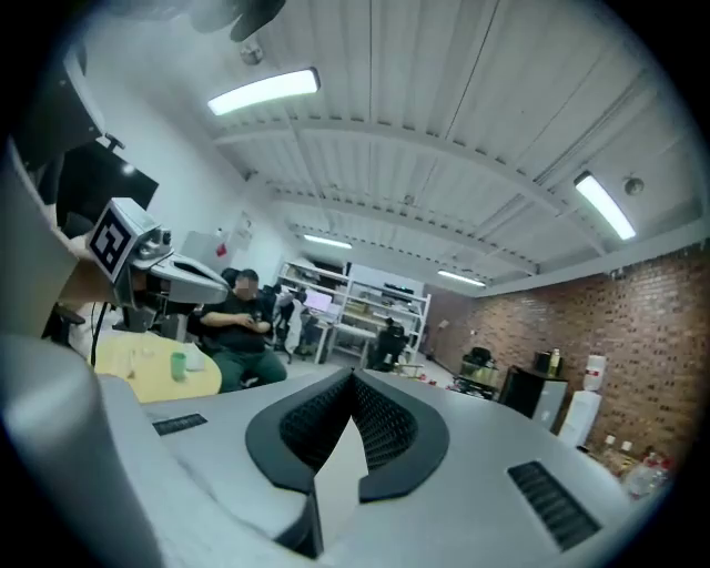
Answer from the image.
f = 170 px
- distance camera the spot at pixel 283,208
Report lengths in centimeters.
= 501
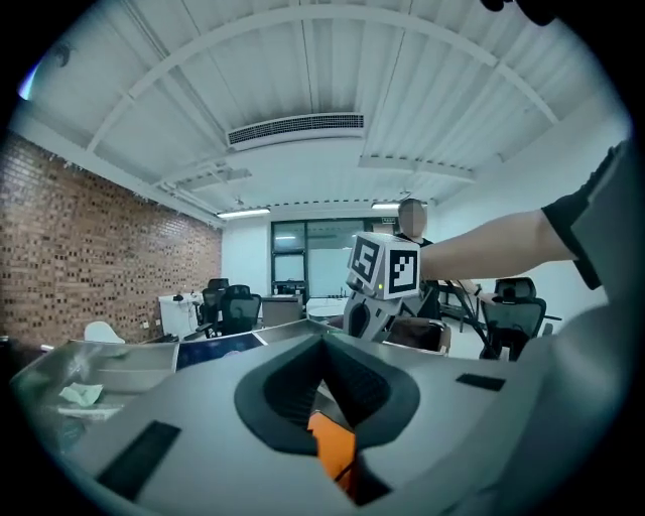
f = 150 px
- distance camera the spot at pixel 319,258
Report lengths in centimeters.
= 491
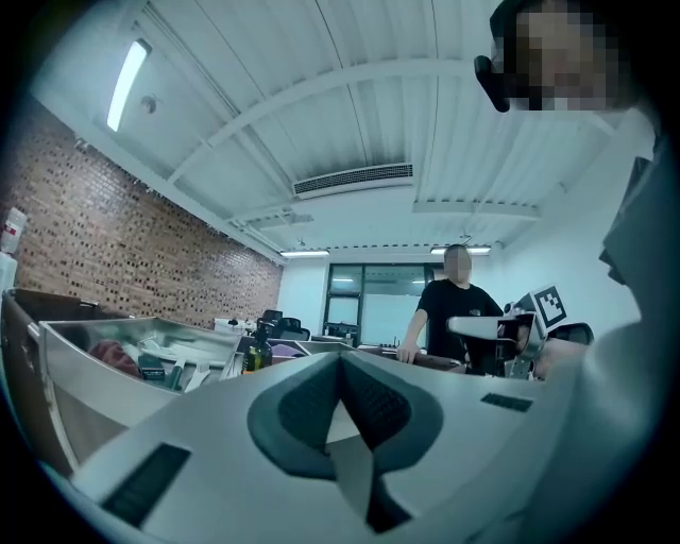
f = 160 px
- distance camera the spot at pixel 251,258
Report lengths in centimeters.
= 445
